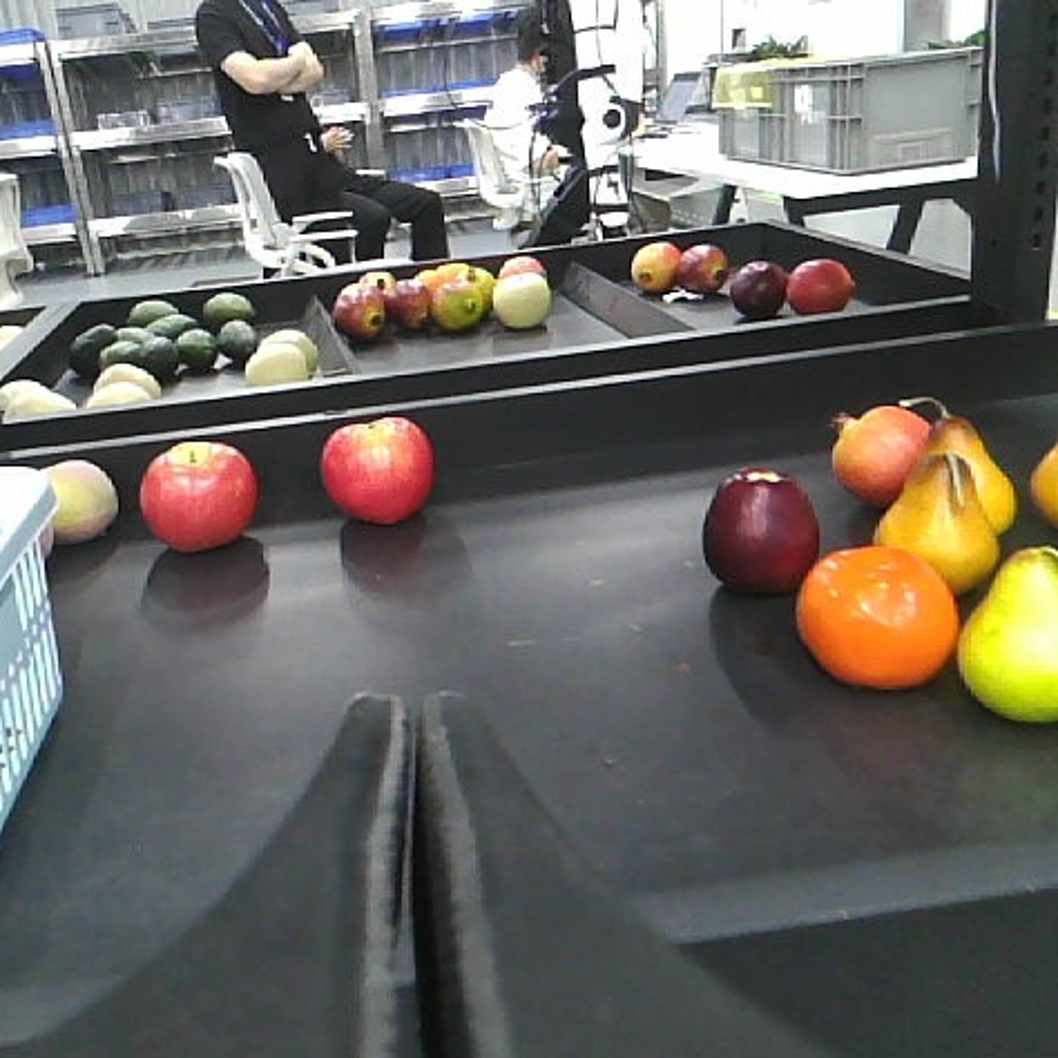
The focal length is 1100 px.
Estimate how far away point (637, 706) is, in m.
0.63
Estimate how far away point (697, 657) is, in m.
0.68
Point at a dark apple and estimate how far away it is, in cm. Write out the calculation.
Location: (760, 523)
Opposite edges: (761, 469), (761, 592)
Span in pixels = 592 - 469 = 123 px
Physical span: about 8.1 cm
Distance from the camera = focal length * physical span / span in pixels = 1100 * 8.1 / 123 = 72.4 cm
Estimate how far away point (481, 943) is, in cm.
7.2
